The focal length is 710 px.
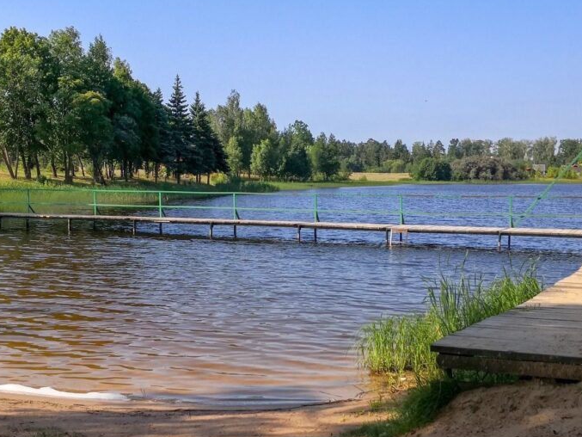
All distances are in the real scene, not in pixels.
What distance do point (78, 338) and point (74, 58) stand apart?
44518 millimetres

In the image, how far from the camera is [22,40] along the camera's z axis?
153 ft

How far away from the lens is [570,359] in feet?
14.8

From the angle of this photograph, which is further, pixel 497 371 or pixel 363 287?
pixel 363 287

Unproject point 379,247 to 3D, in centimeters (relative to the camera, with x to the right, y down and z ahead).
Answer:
(261, 85, 2095)

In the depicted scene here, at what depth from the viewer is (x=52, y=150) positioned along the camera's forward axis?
4645 centimetres

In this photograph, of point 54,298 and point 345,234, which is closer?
point 54,298

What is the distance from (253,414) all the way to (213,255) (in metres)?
13.4

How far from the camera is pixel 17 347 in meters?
8.30

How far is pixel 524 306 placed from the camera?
262 inches

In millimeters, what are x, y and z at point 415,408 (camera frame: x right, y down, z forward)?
(836, 1273, 4772)

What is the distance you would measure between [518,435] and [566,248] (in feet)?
59.6

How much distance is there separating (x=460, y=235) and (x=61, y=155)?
31.9 meters

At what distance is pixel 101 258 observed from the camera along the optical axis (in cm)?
1791

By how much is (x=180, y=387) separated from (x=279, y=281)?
734cm

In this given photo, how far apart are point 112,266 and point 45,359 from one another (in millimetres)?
8725

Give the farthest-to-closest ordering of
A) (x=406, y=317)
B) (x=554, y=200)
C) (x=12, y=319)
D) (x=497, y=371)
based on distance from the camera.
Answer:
(x=554, y=200)
(x=12, y=319)
(x=406, y=317)
(x=497, y=371)

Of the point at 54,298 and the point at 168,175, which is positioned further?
the point at 168,175

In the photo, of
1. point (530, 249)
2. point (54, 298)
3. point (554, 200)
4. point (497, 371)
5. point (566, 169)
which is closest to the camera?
point (497, 371)

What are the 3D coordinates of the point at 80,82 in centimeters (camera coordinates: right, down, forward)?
(-1383, -895, 4613)

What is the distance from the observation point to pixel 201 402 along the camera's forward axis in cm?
636

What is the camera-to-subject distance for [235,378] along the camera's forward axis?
7.13 metres

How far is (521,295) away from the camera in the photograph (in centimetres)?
806
